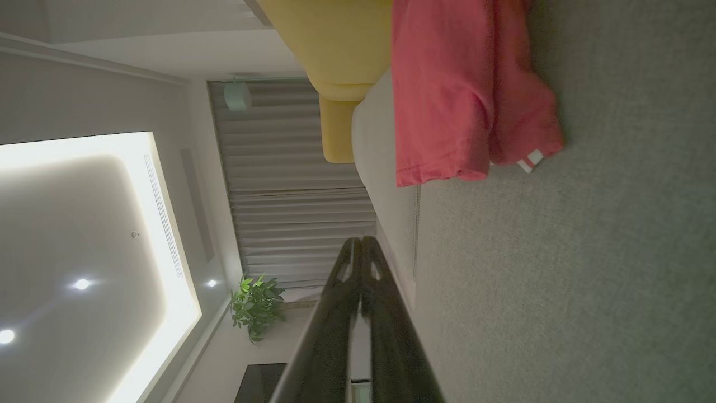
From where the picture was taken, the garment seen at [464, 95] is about 0.5 feet away.
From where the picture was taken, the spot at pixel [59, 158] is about 6.4 feet away.
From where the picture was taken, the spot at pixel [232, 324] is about 12.0 feet away.
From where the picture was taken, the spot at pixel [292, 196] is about 12.7 feet away.
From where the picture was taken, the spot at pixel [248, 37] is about 5.4 feet away.
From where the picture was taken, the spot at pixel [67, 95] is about 6.1 feet away.
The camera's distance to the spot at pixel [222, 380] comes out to 9.4 feet.
